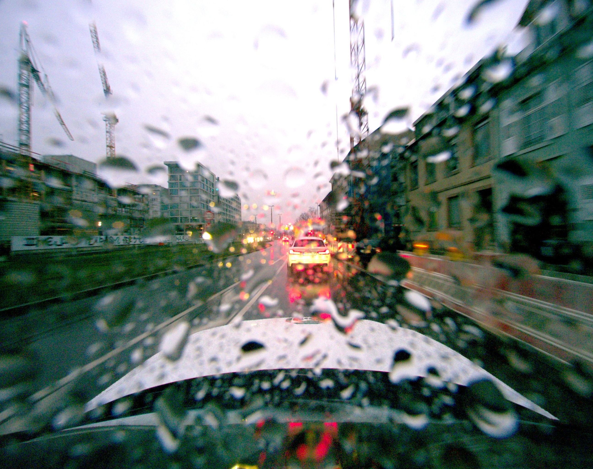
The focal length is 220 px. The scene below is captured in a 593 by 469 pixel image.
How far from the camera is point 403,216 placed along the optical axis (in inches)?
824

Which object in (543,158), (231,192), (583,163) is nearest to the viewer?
(583,163)

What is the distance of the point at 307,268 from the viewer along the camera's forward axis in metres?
8.35

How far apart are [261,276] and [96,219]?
206 feet

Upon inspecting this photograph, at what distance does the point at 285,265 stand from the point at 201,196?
7.65 meters

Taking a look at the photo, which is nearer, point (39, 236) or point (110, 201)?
point (39, 236)

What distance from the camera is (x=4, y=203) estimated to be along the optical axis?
31636 millimetres

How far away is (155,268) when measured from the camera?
1025cm

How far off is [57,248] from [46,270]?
33.5 meters

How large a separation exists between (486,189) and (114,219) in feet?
239

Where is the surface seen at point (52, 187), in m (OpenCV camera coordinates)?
(-46.99, -8.46, 41.94)

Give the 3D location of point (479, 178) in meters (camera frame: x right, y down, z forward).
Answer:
(9.96, -2.98, 12.39)

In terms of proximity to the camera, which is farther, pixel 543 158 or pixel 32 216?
pixel 32 216

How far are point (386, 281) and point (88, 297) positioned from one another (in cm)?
858

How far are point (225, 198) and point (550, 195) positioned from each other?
15.3 meters

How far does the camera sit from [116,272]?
10024 mm

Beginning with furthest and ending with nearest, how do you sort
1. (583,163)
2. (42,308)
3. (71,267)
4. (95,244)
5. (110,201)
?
(110,201), (95,244), (71,267), (583,163), (42,308)

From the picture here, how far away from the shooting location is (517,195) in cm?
1051

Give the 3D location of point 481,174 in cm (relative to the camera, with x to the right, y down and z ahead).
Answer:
(1003, -323, 1231)

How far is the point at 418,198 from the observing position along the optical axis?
60.0 feet

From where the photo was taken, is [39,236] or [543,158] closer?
[543,158]

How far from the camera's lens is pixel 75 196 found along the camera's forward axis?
46.6 meters

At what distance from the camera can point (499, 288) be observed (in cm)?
312
